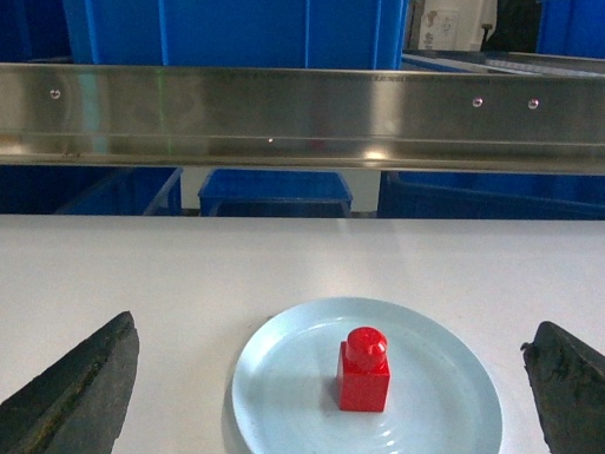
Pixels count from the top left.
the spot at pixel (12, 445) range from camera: 2.5 inches
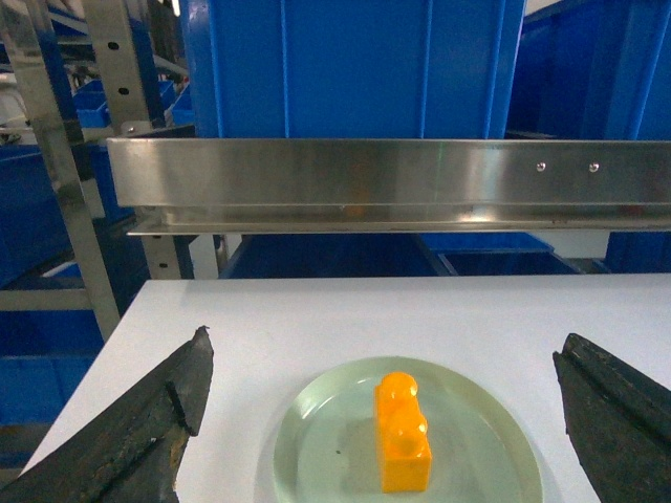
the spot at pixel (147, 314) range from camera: 17.9 inches
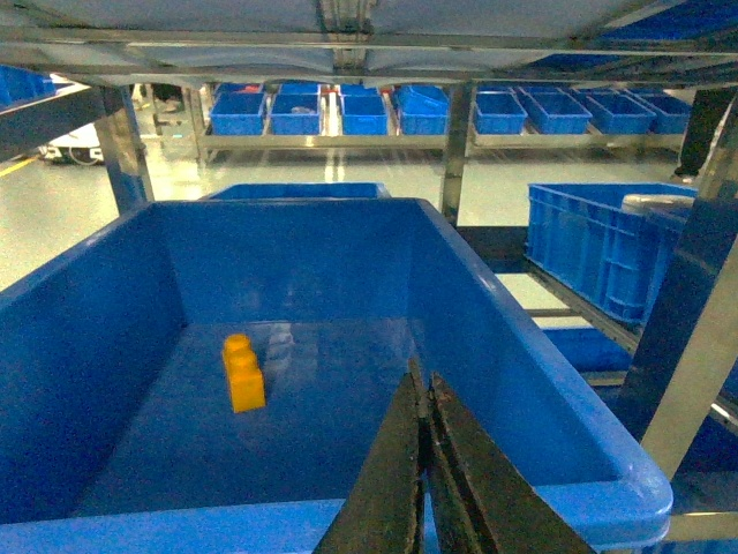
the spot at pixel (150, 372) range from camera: 20.1 inches
